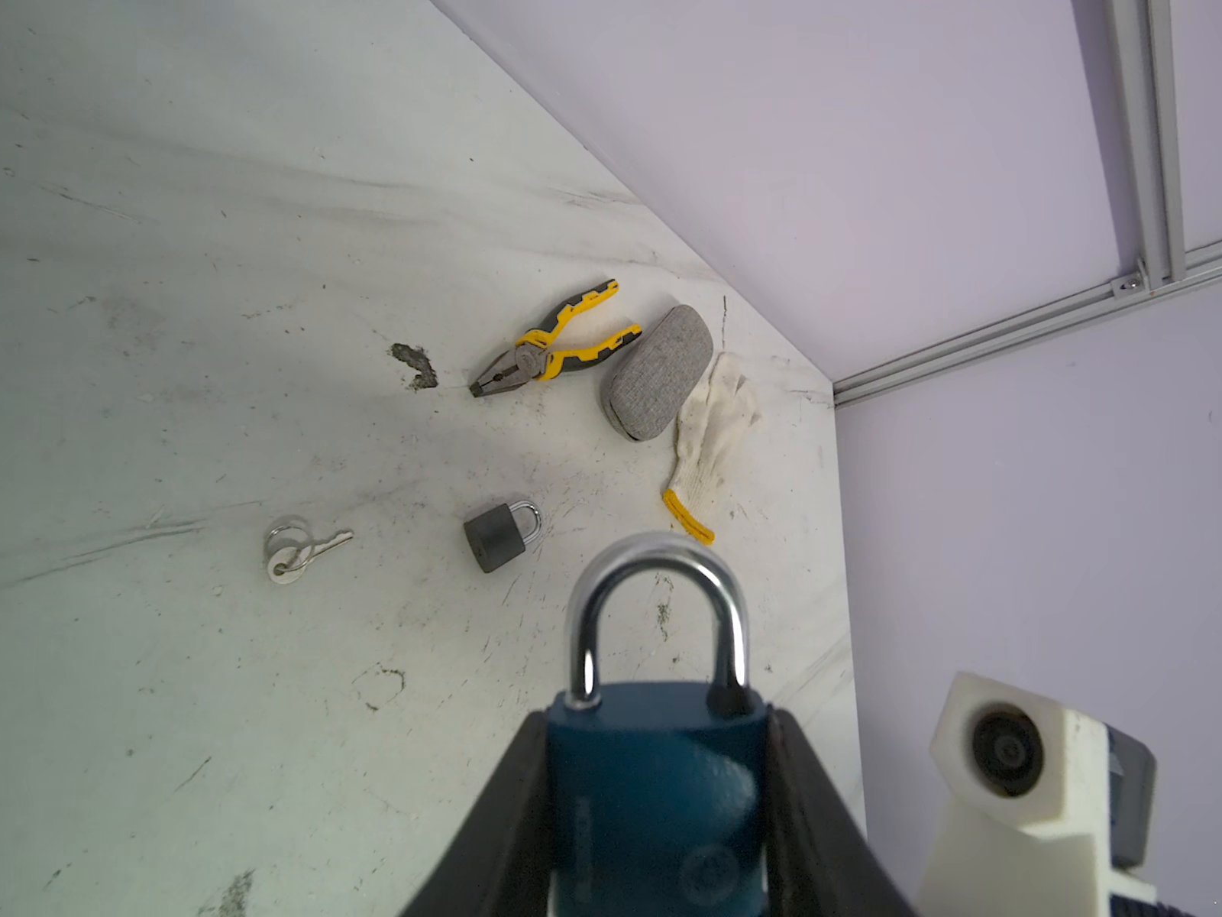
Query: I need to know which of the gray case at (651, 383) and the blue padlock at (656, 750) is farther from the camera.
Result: the gray case
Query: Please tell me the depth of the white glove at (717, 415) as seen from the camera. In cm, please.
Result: 52.1 centimetres
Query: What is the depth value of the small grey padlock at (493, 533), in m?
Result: 0.315 metres
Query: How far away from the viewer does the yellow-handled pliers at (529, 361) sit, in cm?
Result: 36.0 centimetres
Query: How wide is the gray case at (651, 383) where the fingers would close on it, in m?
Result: 0.061 metres
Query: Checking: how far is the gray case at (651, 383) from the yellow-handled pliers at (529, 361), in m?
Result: 0.104 metres
